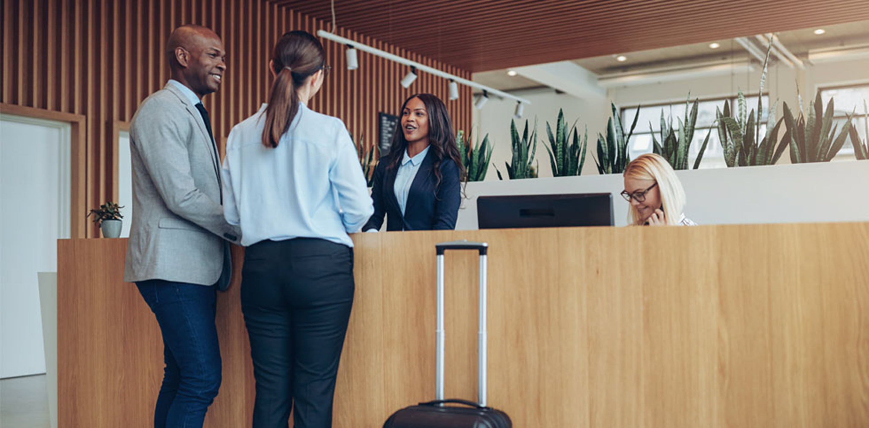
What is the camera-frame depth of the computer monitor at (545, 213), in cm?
211.1
